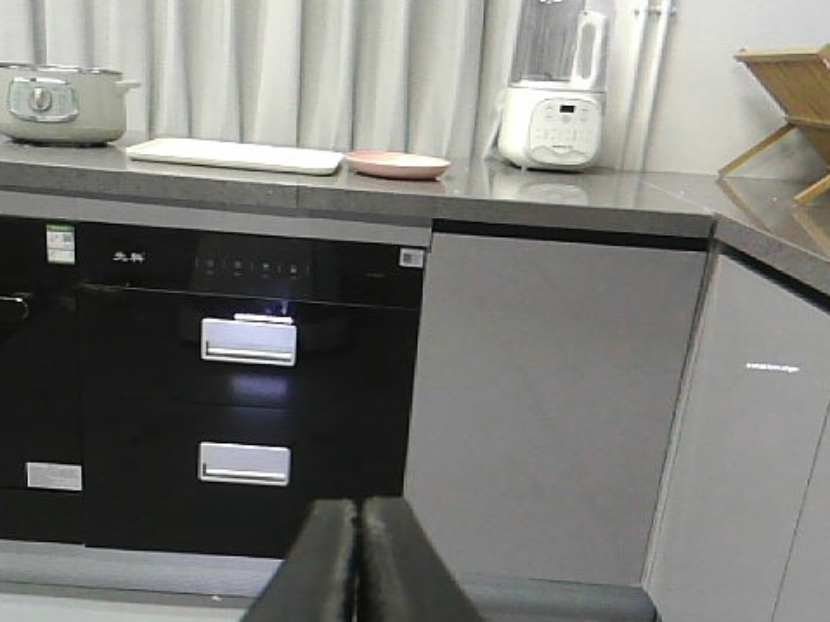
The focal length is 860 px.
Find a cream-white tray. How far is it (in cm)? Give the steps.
Location: (233, 155)
Edges: (131, 147), (339, 164)
Size in pixels = sqrt((339 - 131)^2 + (164 - 147)^2) = 209 px
Real size: about 38.5 cm
Distance = focal length * real size / size in pixels = 860 * 38.5 / 209 = 158.4 cm
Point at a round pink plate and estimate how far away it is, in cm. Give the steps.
Location: (397, 167)
Edges: (345, 161), (445, 170)
Size in pixels = sqrt((445 - 345)^2 + (170 - 161)^2) = 100 px
Real size: about 18.3 cm
Distance = focal length * real size / size in pixels = 860 * 18.3 / 100 = 157.4 cm
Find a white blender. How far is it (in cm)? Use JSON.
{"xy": [557, 78], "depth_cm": 182.7}
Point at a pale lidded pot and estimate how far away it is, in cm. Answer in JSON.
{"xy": [56, 103], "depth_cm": 155.2}
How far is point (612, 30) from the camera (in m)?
1.764
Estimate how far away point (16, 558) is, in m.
1.655
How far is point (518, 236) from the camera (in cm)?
143.0
